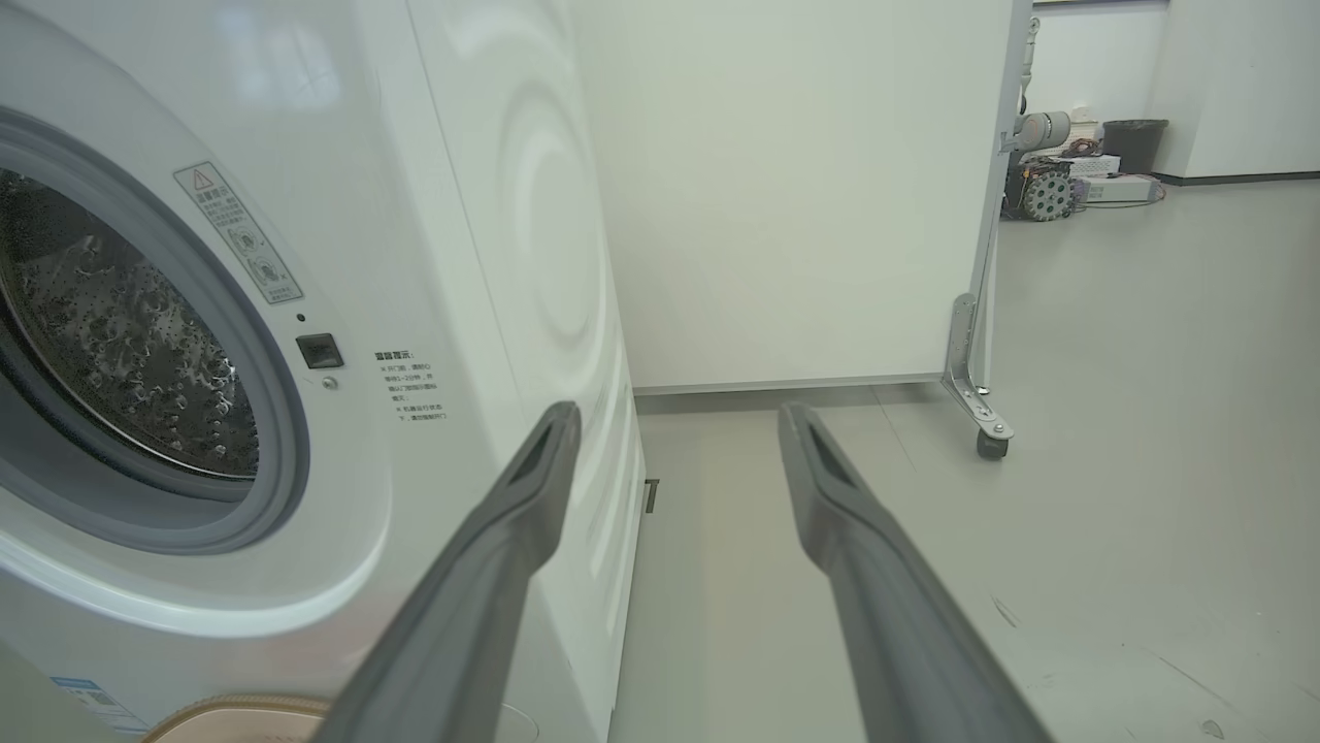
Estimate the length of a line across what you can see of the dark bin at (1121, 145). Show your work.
True size ≈ 28.0 cm
Endpoints: (1101, 144), (1158, 147)
Apparent size = √((1158 - 1101)² + (147 - 144)²) = 57 px
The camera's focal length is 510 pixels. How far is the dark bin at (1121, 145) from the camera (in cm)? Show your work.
Distance from the camera = focal length × true size / apparent size = 510 × 28.0 / 57 = 250.5 cm
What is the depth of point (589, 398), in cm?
53.2
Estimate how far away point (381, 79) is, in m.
0.217
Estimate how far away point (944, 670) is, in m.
0.057
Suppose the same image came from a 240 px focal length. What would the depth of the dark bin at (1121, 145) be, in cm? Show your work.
Distance from the camera = focal length × true size / apparent size = 240 × 28.0 / 57 = 117.9 cm
